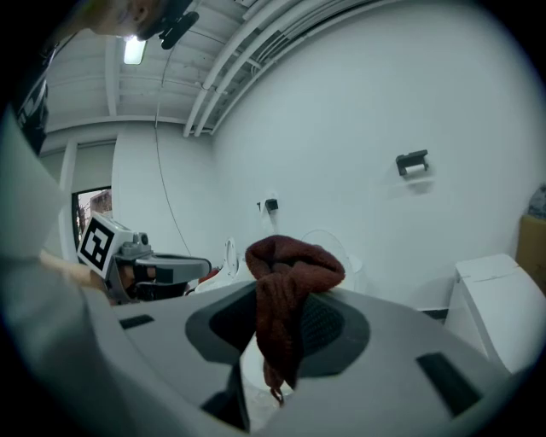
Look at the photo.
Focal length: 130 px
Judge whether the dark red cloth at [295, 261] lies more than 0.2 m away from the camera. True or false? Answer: false
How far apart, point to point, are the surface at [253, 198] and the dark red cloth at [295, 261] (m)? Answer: approx 1.371 m
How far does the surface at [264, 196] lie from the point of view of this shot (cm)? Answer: Around 123.6 cm.
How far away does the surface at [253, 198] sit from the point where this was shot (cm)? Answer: The camera is 141.6 cm from the surface at [253, 198].
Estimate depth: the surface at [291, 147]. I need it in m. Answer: Its depth is about 0.994 m.
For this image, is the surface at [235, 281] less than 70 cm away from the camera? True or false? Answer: false
